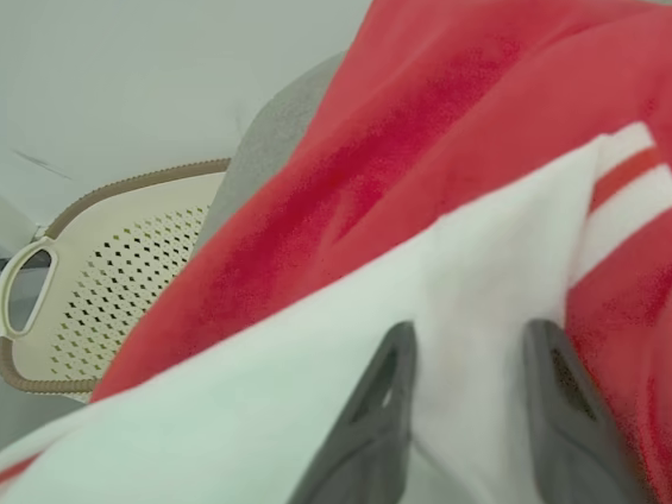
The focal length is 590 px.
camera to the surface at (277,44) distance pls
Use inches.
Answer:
17.8 in.
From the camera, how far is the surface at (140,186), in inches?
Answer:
24.2 in.
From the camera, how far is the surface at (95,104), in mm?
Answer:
544 mm.
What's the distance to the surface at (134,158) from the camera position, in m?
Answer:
0.588 m.
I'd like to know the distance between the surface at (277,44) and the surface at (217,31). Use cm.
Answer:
4.4 cm.
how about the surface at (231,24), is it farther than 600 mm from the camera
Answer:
No.
